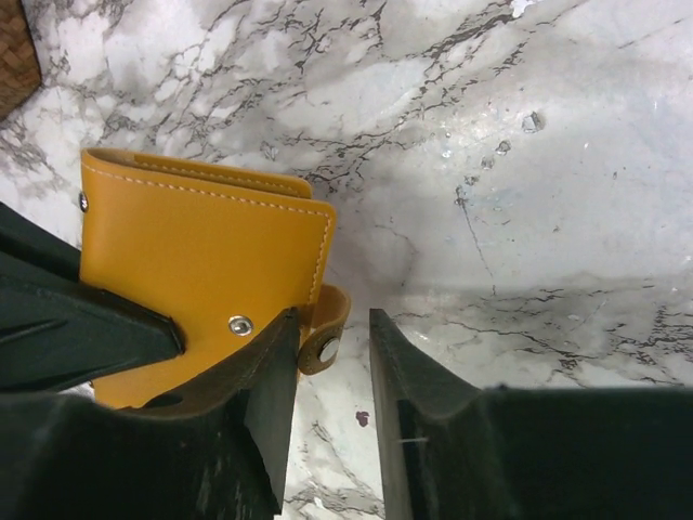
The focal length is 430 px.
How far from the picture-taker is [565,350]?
153mm

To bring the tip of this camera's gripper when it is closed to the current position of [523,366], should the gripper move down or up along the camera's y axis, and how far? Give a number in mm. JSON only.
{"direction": "down", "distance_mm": 21}

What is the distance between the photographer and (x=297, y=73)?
19.0 cm

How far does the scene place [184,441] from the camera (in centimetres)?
4.9

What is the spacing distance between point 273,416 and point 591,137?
126mm

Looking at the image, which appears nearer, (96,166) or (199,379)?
(199,379)

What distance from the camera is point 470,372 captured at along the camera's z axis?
176mm

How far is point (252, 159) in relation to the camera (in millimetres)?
217

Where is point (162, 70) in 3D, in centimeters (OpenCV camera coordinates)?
(-10.7, -11.0, 24.0)

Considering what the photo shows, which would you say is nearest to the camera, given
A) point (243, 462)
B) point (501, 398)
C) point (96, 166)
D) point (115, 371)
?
point (501, 398)

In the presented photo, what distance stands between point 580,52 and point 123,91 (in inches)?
10.09

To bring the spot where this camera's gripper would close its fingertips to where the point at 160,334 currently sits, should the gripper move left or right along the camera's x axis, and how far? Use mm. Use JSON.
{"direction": "left", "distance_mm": 59}

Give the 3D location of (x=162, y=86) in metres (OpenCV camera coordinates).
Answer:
(-0.108, -0.102, 0.243)

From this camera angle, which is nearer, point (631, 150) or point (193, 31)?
point (631, 150)

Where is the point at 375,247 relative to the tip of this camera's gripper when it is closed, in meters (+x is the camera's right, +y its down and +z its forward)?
(0.017, -0.026, 0.039)

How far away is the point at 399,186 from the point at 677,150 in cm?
9.2

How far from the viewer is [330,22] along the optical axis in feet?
0.575

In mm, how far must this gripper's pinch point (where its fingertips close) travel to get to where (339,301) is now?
14

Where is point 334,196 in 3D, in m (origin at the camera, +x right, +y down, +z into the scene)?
(-0.007, -0.030, 0.194)

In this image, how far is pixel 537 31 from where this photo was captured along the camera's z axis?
0.135 m

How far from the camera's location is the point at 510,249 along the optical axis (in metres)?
0.156

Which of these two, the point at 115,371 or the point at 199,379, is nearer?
the point at 199,379

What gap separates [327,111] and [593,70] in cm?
10.2

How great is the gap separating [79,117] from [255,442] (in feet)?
1.028

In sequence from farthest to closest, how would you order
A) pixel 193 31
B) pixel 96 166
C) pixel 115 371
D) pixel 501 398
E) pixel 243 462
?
pixel 193 31
pixel 115 371
pixel 96 166
pixel 243 462
pixel 501 398

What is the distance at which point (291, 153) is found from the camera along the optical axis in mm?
202

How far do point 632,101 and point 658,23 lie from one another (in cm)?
2.1
